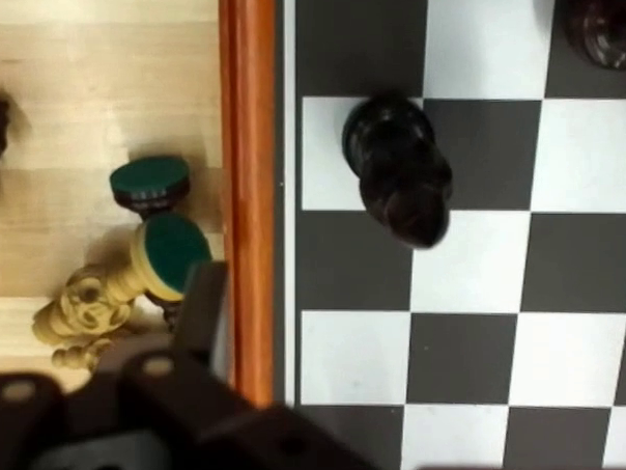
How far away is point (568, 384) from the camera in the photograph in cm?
29.1

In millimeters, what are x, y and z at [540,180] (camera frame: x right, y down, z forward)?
(78, -19, 261)

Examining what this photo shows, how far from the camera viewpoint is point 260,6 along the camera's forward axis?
24.1 cm

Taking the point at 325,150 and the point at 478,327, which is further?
the point at 478,327

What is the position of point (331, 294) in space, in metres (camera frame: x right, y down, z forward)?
(0.006, 0.021, 0.277)

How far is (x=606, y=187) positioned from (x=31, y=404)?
8.46 inches

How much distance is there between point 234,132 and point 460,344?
0.114 metres

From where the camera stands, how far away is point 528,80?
248mm

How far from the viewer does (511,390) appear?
0.292 metres

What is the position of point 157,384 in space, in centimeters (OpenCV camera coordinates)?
(-2.2, 2.1, 10.9)

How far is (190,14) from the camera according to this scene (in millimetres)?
258

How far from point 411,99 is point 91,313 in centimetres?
13.3

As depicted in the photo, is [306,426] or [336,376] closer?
[306,426]

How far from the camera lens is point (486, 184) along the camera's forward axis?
0.858 feet

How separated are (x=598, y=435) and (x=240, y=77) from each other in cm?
19.3

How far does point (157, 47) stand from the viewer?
0.262 metres

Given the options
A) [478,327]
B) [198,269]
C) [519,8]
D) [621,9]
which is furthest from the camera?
[478,327]

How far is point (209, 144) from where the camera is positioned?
274 millimetres

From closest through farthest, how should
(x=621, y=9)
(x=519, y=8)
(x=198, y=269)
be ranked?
(x=198, y=269)
(x=621, y=9)
(x=519, y=8)

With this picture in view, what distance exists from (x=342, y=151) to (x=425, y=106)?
3.1cm

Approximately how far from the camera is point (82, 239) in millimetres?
289

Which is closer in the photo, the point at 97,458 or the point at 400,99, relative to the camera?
the point at 97,458

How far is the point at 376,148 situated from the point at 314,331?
95 millimetres
